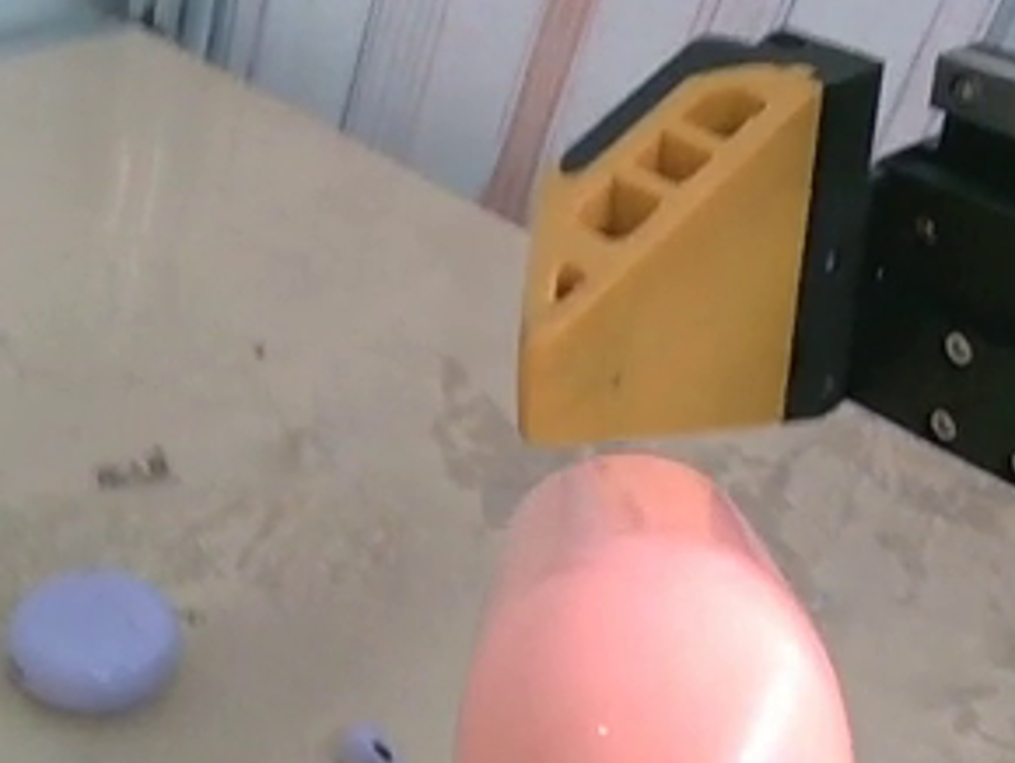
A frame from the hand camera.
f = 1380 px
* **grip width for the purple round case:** 5 centimeters
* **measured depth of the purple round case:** 41 centimeters
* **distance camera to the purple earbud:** 42 centimeters
